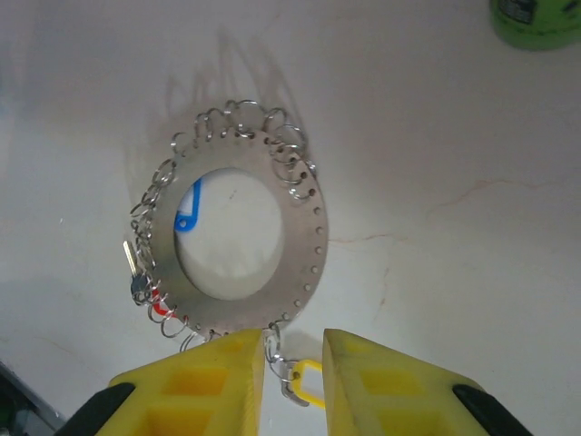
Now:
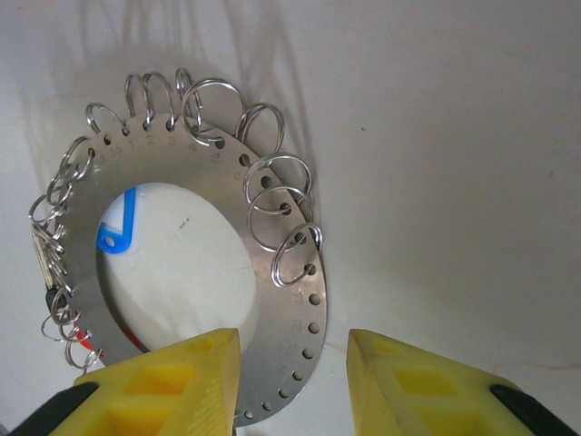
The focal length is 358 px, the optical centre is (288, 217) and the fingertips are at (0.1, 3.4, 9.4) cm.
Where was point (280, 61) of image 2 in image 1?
[281, 88]
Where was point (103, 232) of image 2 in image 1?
[178, 217]
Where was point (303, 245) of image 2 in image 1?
[305, 179]
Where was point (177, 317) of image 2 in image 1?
[231, 264]
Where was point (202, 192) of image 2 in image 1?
[243, 167]
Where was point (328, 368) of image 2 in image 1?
[334, 258]
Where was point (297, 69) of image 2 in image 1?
[290, 88]
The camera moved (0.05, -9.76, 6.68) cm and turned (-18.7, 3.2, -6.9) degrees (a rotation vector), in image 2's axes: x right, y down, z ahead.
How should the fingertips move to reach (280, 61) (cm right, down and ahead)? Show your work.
Match in image 1: (281, 88)
Lens distortion: small
Corrected for the turn = (281, 88) rotated by (18.7, -3.2, 6.9) degrees = (284, -69)
Parallax in y = -69 - 61 = -130 px
Pixels from centre = -69 - 217 = -286 px
Depth = (focal length * move down - pixels from centre * move ahead) / parallax = (358 * (-9.76) - (-286) * 6.68) / (-130) = (-3494.08 - (-1910.48)) / (-130) = -1583.6 / (-130) = 12.2 cm
Right of the camera = (x - centre x) * depth / focal length = (280 - 288) * 12.2 / 358 = -0.3 cm
Down from the camera = (y - centre y) * depth / focal length = (61 - 217) * 12.2 / 358 = -5.3 cm
From the fingertips = (right, down, depth) - fingertips = (-0.3, -5.3, 12.2) - (0.1, 3.4, 9.4) = (-0.4, -8.7, 2.8) cm
Would closing now pinch that exact spot? no
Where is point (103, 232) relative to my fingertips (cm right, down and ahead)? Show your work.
Match in image 1: (178, 217)
Lens distortion: small
Corrected for the turn = (178, 217) rotated by (18.7, -3.2, 6.9) degrees = (156, 79)
Parallax in y = 79 - 232 = -153 px
Pixels from centre = 79 - 217 = -138 px
Depth = (focal length * move down - pixels from centre * move ahead) / parallax = (358 * (-9.76) - (-138) * 6.68) / (-153) = (-3494.08 - (-921.84)) / (-153) = -2572.24 / (-153) = 16.8 cm
Right of the camera = (x - centre x) * depth / focal length = (103 - 288) * 16.8 / 358 = -8.7 cm
Down from the camera = (y - centre y) * depth / focal length = (232 - 217) * 16.8 / 358 = 0.7 cm
From the fingertips = (right, down, depth) - fingertips = (-8.7, 0.7, 16.8) - (0.1, 3.4, 9.4) = (-8.8, -2.7, 7.4) cm
Would closing now pinch that exact spot? no
